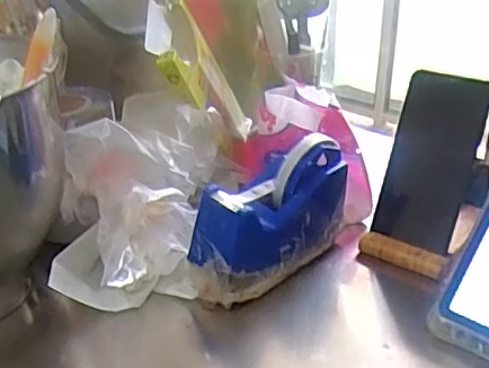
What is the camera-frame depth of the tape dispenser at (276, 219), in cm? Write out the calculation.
Edges: (186, 258), (347, 176)
Real size parallel to the image plane ≈ 16.2 cm
Apparent size = sqrt((347 - 186)^2 + (258 - 176)^2) = 181 px
Focal length ≈ 640 px
Depth = focal length * real size / apparent size = 640 * 16.2 / 181 = 57.3 cm
